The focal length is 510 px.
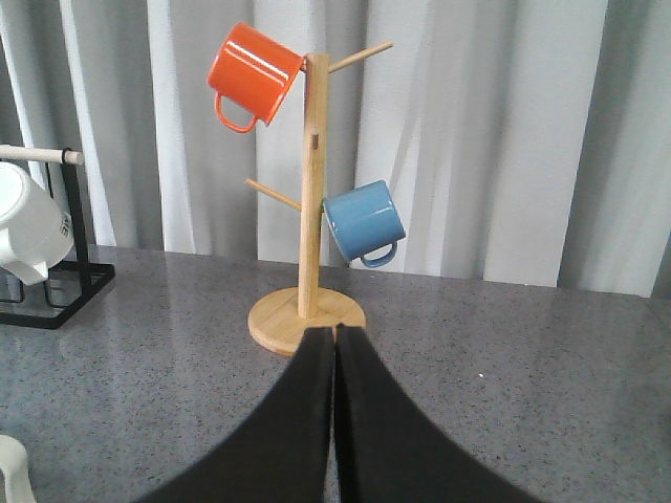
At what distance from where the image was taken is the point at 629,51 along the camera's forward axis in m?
0.572

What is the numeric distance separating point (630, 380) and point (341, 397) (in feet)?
1.715

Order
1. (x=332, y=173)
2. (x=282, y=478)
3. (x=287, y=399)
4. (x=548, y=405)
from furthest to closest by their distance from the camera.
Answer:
(x=332, y=173)
(x=548, y=405)
(x=287, y=399)
(x=282, y=478)

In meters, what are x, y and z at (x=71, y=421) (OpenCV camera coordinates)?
(-0.223, 0.151, 0.431)

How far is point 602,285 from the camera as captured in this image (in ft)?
2.249

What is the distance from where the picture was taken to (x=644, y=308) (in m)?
0.647

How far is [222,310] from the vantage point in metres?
0.598

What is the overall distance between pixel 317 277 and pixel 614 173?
382mm

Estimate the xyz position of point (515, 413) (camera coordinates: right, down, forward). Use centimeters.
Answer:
(15.8, 15.6, 46.5)

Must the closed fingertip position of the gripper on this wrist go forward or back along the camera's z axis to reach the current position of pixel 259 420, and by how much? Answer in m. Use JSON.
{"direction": "back", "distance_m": 0.041}

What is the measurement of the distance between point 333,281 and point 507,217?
0.239m

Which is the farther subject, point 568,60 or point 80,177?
point 80,177

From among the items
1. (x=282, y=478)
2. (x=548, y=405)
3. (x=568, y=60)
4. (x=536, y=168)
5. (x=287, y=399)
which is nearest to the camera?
(x=282, y=478)

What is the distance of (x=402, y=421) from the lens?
76 mm

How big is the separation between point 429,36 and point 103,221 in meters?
0.511

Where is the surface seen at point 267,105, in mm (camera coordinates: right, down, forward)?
(-64, -122, 465)

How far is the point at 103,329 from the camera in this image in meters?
0.554

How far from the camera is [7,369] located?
1.599 ft

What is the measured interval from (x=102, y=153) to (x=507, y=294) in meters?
0.571

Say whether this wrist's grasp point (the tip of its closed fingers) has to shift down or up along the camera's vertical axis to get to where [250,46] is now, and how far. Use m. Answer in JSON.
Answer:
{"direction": "up", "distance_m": 0.203}

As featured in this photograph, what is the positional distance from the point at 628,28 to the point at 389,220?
0.344 metres

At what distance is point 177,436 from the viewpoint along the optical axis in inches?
16.62

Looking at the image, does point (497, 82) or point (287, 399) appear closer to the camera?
point (287, 399)

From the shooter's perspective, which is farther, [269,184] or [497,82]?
[269,184]

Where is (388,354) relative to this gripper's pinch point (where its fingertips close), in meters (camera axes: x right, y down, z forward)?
(0.050, 0.087, 0.417)

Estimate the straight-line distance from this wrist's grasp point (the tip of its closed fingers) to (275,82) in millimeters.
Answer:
382

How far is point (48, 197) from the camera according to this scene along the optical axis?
53.5 centimetres
